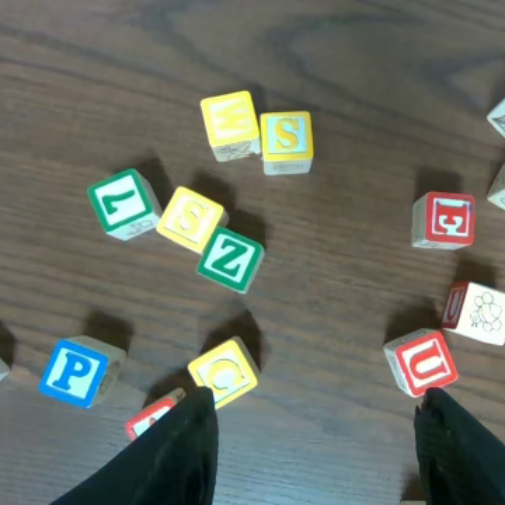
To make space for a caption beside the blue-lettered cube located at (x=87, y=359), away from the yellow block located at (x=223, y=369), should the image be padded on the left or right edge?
left
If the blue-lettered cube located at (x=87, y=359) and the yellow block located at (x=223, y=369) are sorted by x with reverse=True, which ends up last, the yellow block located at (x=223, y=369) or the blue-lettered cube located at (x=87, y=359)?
the blue-lettered cube
